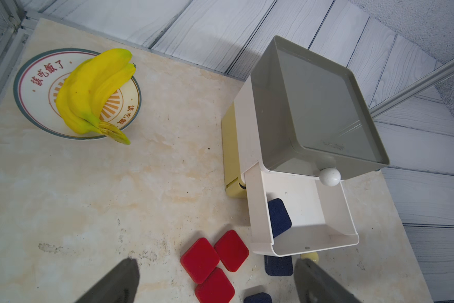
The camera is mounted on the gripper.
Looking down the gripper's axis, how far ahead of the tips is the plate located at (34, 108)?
24.9 cm

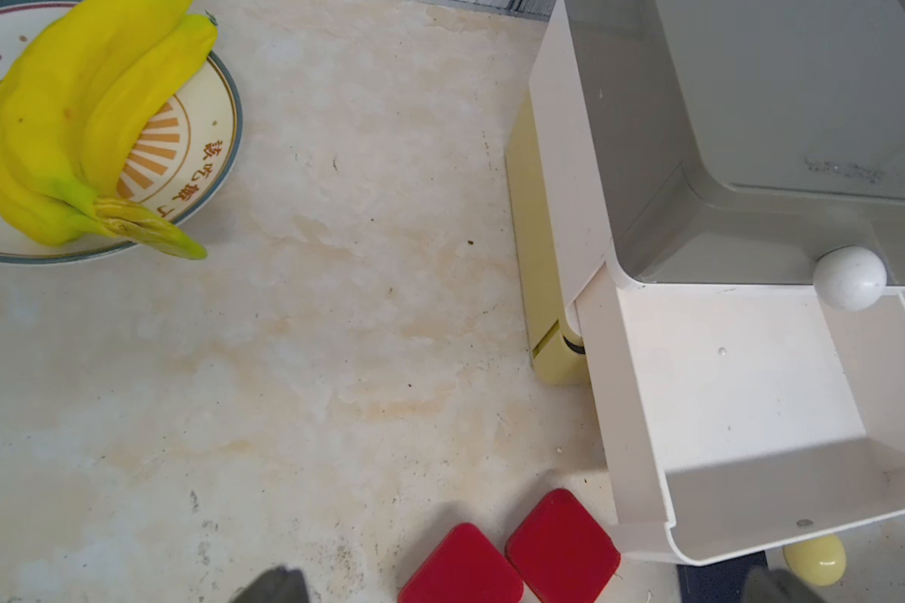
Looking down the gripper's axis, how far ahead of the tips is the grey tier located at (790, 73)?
18.8 cm

